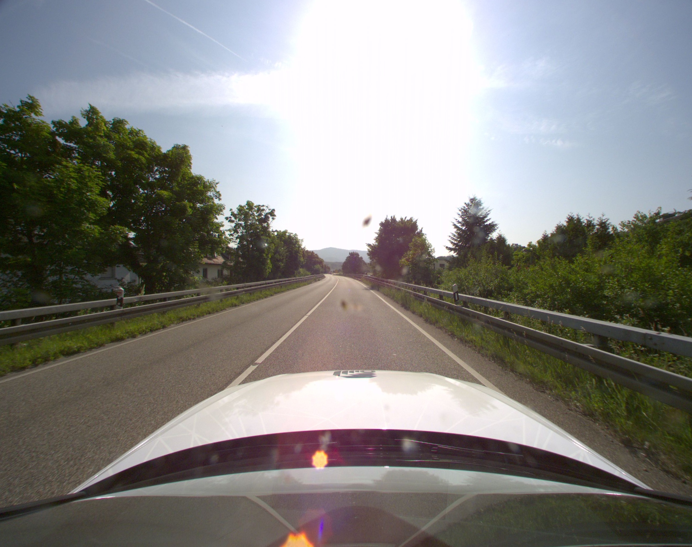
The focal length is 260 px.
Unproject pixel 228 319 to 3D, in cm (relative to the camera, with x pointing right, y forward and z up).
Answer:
(-417, 887, -162)

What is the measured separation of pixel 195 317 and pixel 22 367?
4.89 m

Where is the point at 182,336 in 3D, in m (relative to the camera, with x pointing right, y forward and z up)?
(-4.25, 6.55, -1.62)

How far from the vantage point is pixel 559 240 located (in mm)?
19412

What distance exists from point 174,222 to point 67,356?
6.97 m

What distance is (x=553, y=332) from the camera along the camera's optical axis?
4334 millimetres

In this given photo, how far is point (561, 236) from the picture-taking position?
19549mm

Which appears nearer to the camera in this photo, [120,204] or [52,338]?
[52,338]

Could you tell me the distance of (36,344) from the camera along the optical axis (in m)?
5.24

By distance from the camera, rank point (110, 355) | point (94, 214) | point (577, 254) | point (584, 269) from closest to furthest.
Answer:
point (110, 355) → point (584, 269) → point (577, 254) → point (94, 214)

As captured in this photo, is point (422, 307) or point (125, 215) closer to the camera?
point (422, 307)

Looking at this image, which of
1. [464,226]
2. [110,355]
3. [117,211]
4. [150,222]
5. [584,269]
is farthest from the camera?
[464,226]

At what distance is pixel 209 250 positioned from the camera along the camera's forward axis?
41.4 feet

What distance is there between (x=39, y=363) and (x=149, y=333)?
2345 mm

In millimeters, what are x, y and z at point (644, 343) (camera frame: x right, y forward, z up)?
(3076, 2713, -737)

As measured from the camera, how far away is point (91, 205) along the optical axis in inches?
310

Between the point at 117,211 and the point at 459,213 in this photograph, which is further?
the point at 459,213

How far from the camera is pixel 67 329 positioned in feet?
18.2

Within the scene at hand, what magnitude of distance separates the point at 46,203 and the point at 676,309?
14085 millimetres

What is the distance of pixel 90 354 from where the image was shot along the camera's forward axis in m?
5.13

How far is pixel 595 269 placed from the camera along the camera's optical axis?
580 centimetres

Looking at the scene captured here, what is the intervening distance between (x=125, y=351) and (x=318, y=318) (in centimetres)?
489

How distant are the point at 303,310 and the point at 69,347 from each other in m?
6.55
